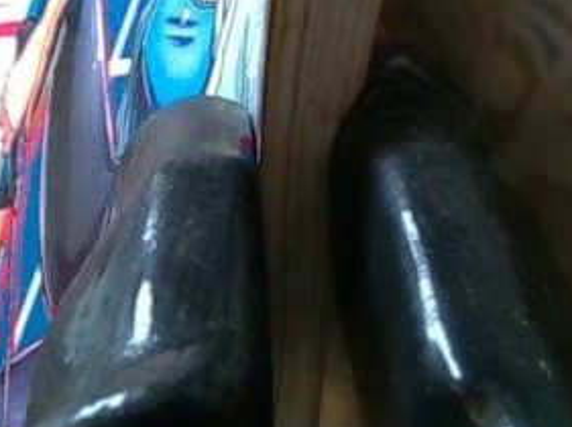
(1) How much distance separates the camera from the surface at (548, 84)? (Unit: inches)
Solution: approx. 3.7 inches
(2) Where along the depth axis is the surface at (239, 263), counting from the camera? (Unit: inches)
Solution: approx. 2.5 inches
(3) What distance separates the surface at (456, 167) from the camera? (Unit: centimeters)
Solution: approx. 7.0 centimeters
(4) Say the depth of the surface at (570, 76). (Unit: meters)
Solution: approx. 0.091 meters
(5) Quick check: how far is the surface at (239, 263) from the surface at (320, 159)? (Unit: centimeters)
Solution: approx. 2.1 centimeters
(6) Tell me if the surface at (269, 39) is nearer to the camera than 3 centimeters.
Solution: no
